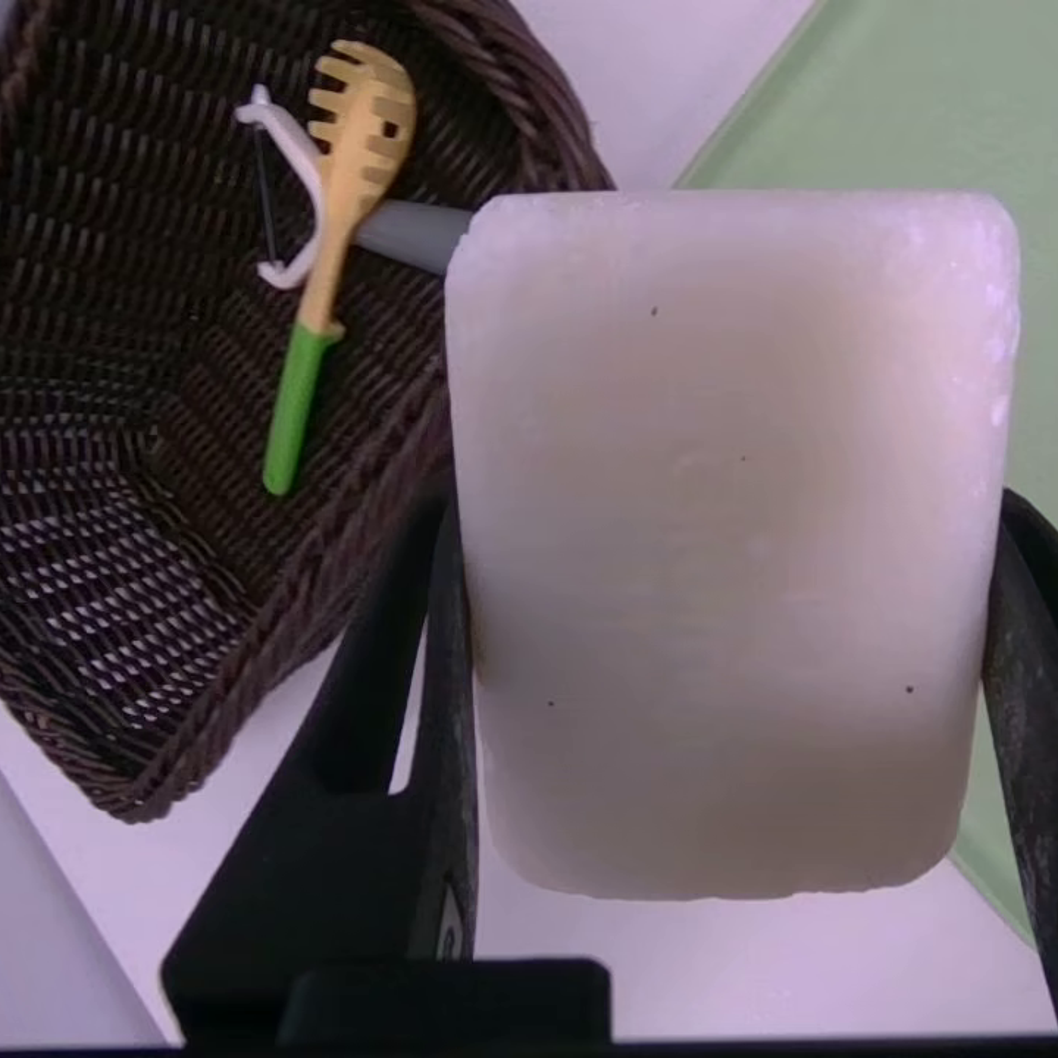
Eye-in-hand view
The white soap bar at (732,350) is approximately 0.063 m in width.
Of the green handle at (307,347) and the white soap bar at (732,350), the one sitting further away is the green handle.
